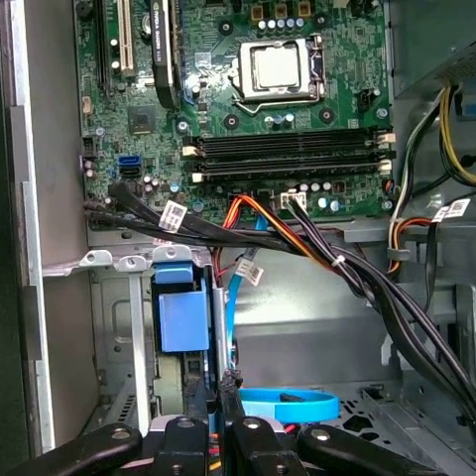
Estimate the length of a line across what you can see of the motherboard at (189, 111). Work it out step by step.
True size: about 24.2 cm
Edge pixels: (80, 111), (389, 111)
Size in the image = 389 - 80 = 309 px
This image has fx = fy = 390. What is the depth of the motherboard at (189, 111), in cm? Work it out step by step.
Depth = focal length * true size / size in the image = 390 * 24.2 / 309 = 30.5 cm
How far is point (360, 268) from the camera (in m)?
0.254
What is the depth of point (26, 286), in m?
0.164
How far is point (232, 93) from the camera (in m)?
0.309
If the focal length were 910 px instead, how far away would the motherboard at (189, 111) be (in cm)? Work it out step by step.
Depth = focal length * true size / size in the image = 910 * 24.2 / 309 = 71.3 cm
